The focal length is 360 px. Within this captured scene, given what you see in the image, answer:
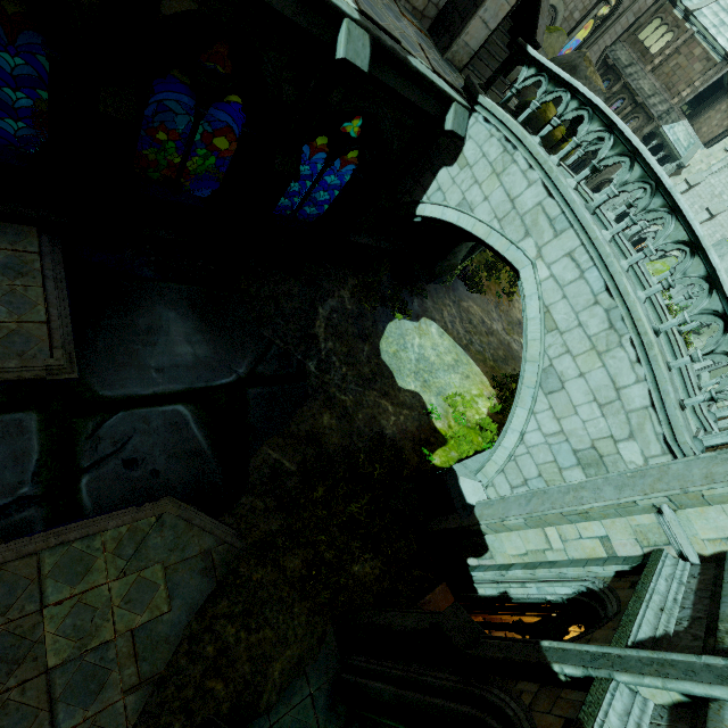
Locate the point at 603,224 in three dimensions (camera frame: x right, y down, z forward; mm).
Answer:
(6249, -3637, 9500)

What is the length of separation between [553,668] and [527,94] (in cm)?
1657

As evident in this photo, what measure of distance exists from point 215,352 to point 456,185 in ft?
24.0

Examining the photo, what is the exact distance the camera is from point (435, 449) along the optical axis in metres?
11.3

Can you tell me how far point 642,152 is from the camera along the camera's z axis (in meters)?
6.49

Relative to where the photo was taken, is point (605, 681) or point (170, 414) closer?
point (605, 681)

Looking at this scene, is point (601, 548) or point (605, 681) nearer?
point (605, 681)

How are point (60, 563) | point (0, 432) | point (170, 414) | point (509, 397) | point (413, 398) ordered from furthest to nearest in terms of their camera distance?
point (509, 397) > point (413, 398) > point (170, 414) > point (0, 432) > point (60, 563)

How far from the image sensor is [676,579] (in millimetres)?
5617

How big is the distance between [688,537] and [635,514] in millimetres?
745

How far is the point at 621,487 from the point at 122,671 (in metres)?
8.69

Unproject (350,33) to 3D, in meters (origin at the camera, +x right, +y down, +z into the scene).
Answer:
(-0.22, -5.53, 6.09)

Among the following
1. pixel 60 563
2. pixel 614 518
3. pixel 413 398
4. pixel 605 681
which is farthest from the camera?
pixel 413 398

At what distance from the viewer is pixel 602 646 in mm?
4426

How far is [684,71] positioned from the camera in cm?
3195

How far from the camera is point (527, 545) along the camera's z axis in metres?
8.12

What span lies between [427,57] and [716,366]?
4035 centimetres

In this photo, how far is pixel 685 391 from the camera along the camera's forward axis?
28.0 ft

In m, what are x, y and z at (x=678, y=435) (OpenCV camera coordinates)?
(5.35, 1.21, 6.20)

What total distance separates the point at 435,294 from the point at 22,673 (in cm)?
1562

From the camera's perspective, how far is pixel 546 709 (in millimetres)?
4199

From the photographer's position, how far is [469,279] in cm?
1875

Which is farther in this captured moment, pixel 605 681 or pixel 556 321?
pixel 556 321
